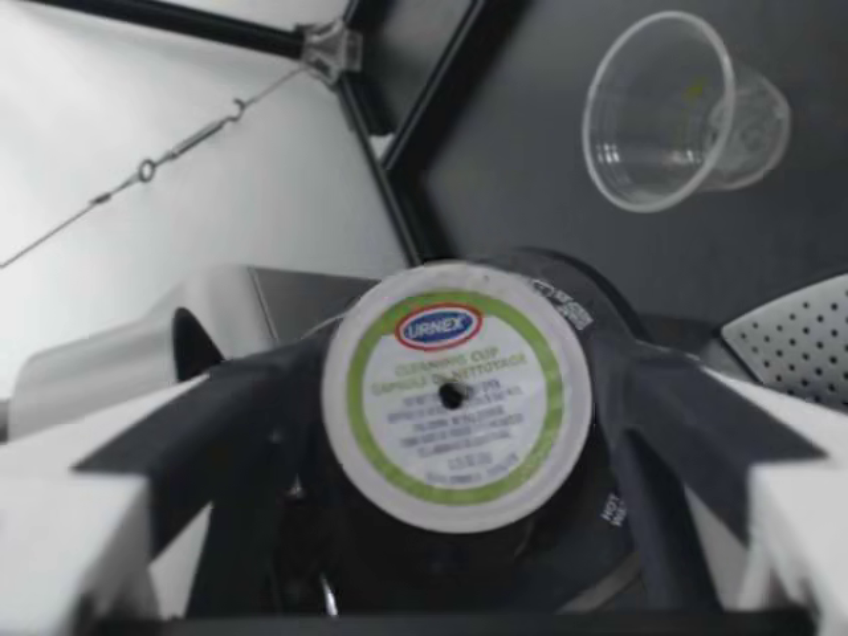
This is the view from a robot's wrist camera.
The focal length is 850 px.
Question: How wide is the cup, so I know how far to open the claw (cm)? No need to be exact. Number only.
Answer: 9

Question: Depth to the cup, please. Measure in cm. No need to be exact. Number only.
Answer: 46

